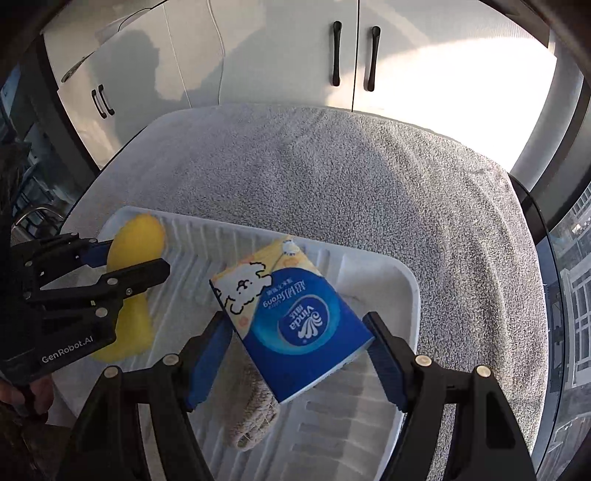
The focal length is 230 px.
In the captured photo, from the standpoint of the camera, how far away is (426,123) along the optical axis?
0.319 metres

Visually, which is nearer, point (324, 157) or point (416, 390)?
point (416, 390)

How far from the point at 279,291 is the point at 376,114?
1.334ft

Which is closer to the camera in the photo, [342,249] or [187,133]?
[342,249]

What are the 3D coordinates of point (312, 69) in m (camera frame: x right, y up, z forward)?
(0.029, 0.335, 0.302)

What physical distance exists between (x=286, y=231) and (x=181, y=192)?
0.130m

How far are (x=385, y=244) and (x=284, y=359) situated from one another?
0.416ft

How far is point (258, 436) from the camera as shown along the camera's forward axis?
0.350ft

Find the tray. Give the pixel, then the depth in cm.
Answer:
(388, 274), 13.1 cm

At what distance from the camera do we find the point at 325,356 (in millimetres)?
87

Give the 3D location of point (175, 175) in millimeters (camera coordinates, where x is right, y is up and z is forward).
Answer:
(-146, 98, 234)

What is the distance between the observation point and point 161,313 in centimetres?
15.2

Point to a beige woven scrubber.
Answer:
(251, 411)

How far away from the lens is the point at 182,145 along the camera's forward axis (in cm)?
27.2

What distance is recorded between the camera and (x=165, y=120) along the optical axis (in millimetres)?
339

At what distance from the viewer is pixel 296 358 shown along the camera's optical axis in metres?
0.088

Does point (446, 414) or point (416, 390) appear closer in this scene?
point (416, 390)

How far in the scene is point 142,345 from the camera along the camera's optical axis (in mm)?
128

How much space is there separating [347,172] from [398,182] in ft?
0.180
